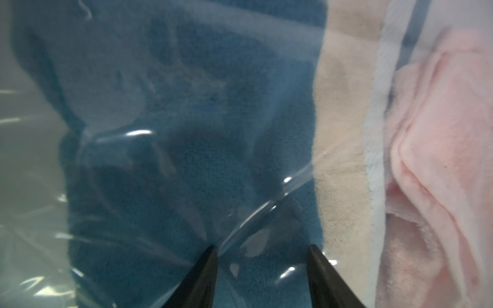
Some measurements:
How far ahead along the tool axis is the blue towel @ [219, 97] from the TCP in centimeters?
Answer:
1.5
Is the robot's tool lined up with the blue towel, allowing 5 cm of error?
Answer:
no
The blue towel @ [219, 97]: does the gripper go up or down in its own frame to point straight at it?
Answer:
up
